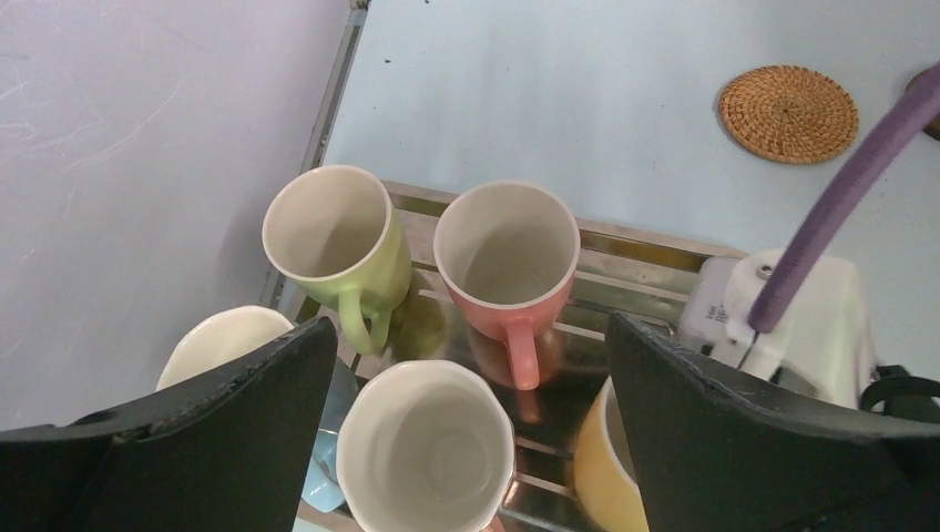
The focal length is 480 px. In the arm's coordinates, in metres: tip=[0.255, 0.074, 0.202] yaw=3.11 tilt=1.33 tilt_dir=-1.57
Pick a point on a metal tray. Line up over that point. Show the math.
Metal tray: pixel (637, 265)
Where the gripper would land: (494, 385)
Gap right in the picture ~ 0.101 m
Gap up in the picture ~ 0.112 m
Picture right, in the arm's axes = (cos(yaw), sin(yaw)) = (cos(3.11), sin(3.11)) = (-1.000, 0.032)
Picture up, in the arm's axes = (-sin(yaw), cos(yaw)) = (-0.032, -1.000)
Move = gap right * picture right + gap up * picture up = 0.101 * (-1.000, 0.032) + 0.112 * (-0.032, -1.000) = (-0.105, -0.109) m
Goal = tip + move = (0.255, 0.074) + (-0.105, -0.109) = (0.150, -0.035) m
Distance to move = sqrt((-0.105)**2 + (-0.109)**2) = 0.151 m
Lined up before moving (within 0.02 m)? 0.151 >= 0.02, so no
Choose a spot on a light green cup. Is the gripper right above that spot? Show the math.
Light green cup: pixel (334, 241)
Where the gripper would land: (494, 385)
Gap right in the picture ~ -0.123 m
Gap up in the picture ~ 0.124 m
Picture right, in the arm's axes = (cos(yaw), sin(yaw)) = (cos(3.11), sin(3.11)) = (-1.000, 0.032)
Picture up, in the arm's axes = (-sin(yaw), cos(yaw)) = (-0.032, -1.000)
Move = gap right * picture right + gap up * picture up = -0.123 * (-1.000, 0.032) + 0.124 * (-0.032, -1.000) = (0.119, -0.128) m
Goal = tip + move = (0.255, 0.074) + (0.119, -0.128) = (0.374, -0.054) m
Distance to move = sqrt(0.119**2 + (-0.128)**2) = 0.175 m
Lined up (within 0.02 m)? 0.175 >= 0.02, so no
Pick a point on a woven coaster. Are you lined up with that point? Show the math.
Woven coaster: pixel (788, 108)
Where the gripper would land: (494, 385)
Gap right in the picture ~ 0.248 m
Gap up in the picture ~ 0.252 m
Picture right, in the arm's axes = (cos(yaw), sin(yaw)) = (cos(3.11), sin(3.11)) = (-1.000, 0.032)
Picture up, in the arm's axes = (-sin(yaw), cos(yaw)) = (-0.032, -1.000)
Move = gap right * picture right + gap up * picture up = 0.248 * (-1.000, 0.032) + 0.252 * (-0.032, -1.000) = (-0.256, -0.244) m
Goal = tip + move = (0.255, 0.074) + (-0.256, -0.244) = (-0.001, -0.170) m
Distance to move = sqrt((-0.256)**2 + (-0.244)**2) = 0.354 m
Lined up (within 0.02 m)? 0.354 >= 0.02, so no
